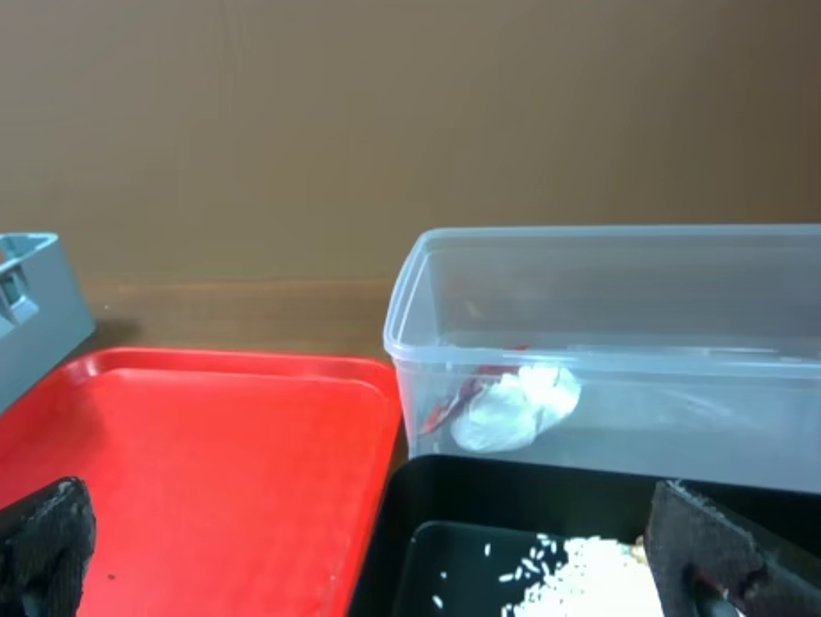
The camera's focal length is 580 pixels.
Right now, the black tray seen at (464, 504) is 240mm from the gripper tips.
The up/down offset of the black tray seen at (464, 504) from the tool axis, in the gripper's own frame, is 164mm down.
